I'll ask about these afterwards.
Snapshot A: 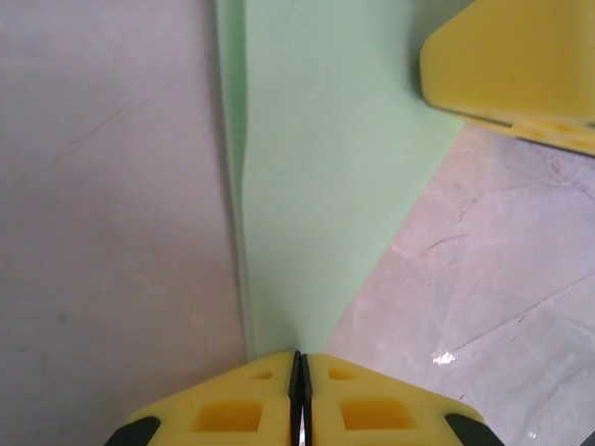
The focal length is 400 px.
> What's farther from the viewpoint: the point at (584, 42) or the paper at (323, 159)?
the paper at (323, 159)
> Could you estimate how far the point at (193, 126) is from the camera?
7.3 cm
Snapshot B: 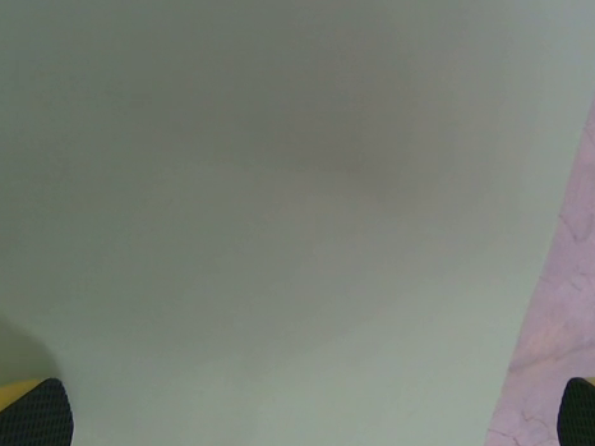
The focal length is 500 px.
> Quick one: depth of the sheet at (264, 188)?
10.4 cm
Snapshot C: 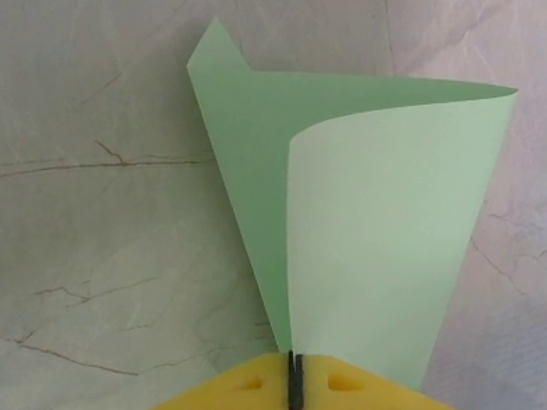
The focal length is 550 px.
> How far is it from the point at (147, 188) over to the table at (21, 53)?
3.7 cm
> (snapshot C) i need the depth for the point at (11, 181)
9.8 cm
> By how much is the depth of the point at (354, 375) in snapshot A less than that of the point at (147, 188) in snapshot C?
4.1 cm
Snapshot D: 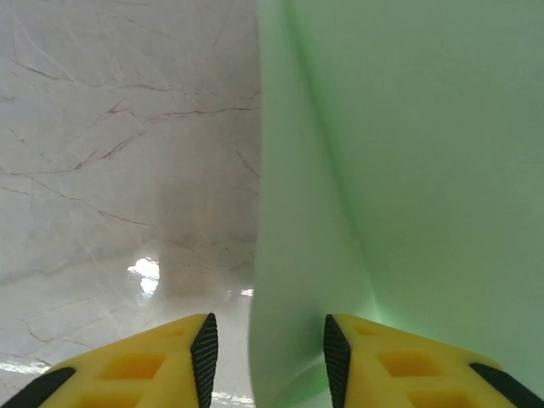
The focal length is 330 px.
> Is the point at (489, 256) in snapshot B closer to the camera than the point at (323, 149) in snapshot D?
no
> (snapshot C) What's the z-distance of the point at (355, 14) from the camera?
14.5 cm
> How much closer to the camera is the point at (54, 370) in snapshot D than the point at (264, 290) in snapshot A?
2.4 cm
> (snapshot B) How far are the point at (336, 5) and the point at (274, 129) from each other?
2.8 cm
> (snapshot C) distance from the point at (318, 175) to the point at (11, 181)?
5.9 cm
